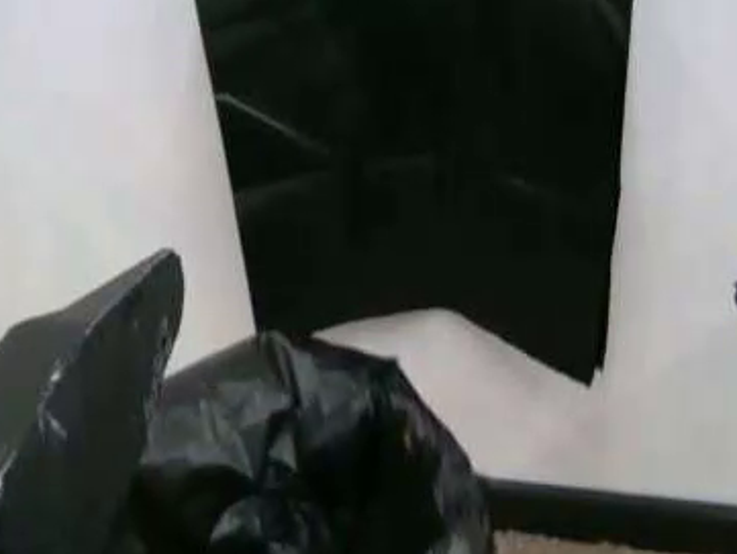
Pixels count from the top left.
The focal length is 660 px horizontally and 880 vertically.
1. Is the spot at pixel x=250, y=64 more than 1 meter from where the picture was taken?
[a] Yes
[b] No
b
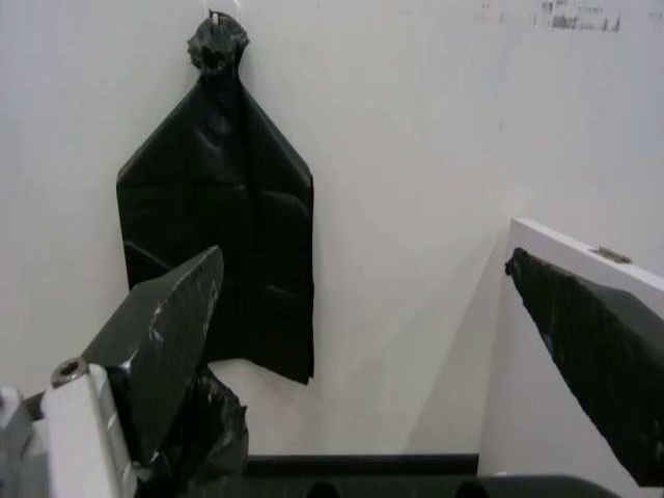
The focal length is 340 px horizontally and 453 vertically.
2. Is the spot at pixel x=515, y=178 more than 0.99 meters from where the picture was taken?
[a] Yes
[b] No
b
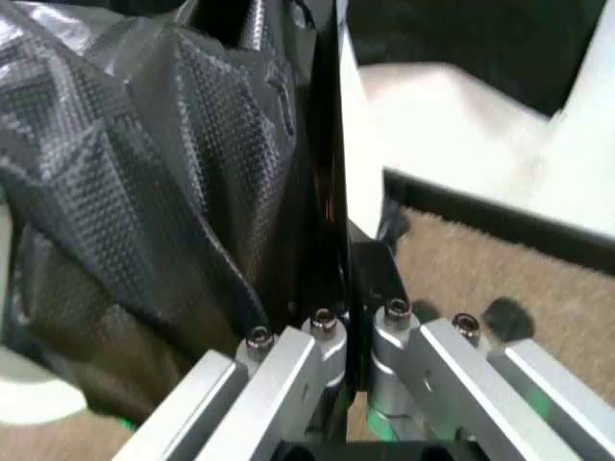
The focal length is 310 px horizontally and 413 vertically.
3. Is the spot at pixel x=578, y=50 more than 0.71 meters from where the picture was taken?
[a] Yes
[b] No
b
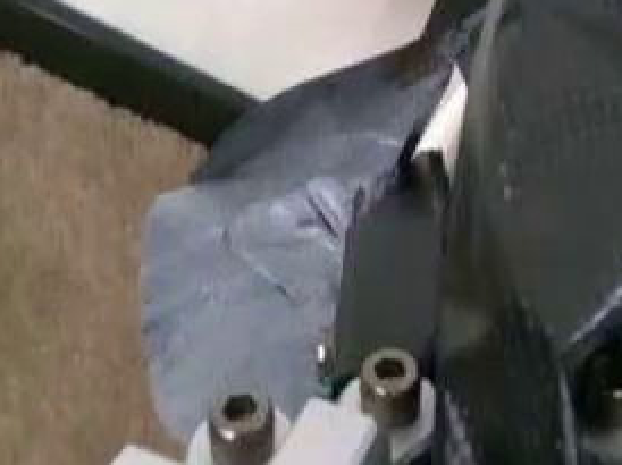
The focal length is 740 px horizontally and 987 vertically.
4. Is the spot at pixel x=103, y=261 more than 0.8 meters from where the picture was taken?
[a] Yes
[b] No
b
